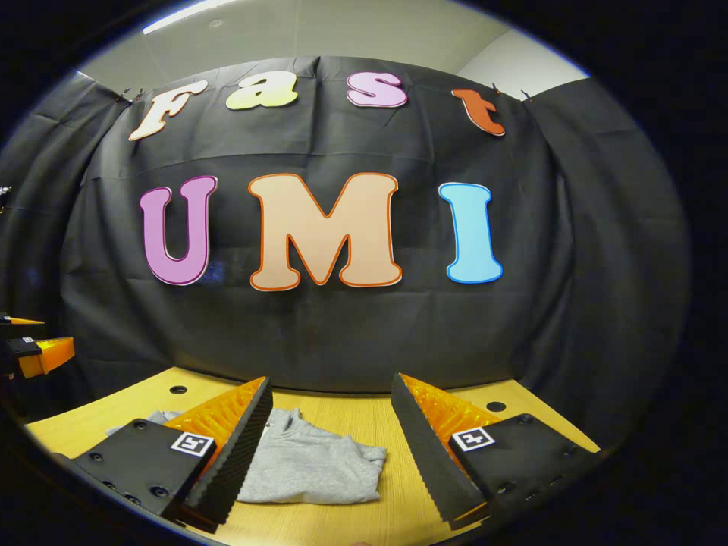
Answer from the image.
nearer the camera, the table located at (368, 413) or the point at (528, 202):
table located at (368, 413)
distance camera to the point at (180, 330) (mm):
506
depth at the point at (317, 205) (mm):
550
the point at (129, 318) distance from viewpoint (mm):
435
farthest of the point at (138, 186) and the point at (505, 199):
point at (505, 199)
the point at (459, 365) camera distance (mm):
574
